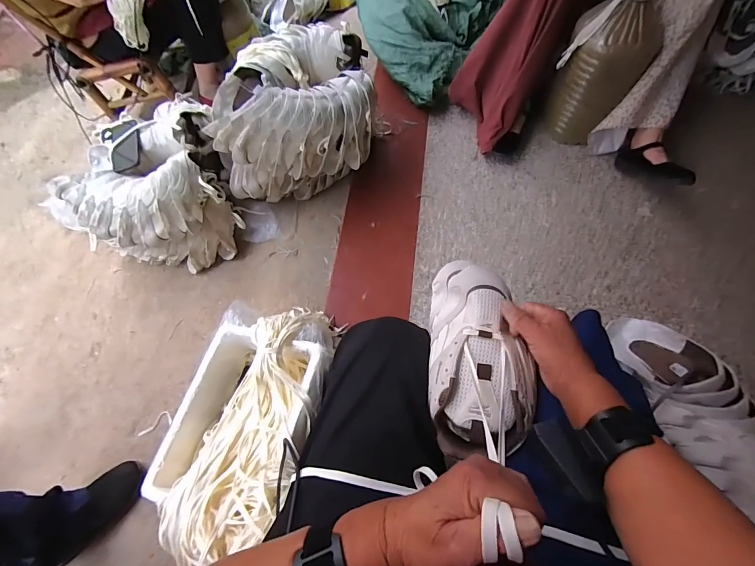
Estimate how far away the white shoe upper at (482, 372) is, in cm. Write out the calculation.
Edge pixels: (460, 259), (459, 460)
Real span ≈ 24.2 cm
Span in the image = √((460 - 459)² + (460 - 259)²) = 201 px
Focal length ≈ 360 px
Distance = focal length × real span / span in the image = 360 × 24.2 / 201 = 43.3 cm
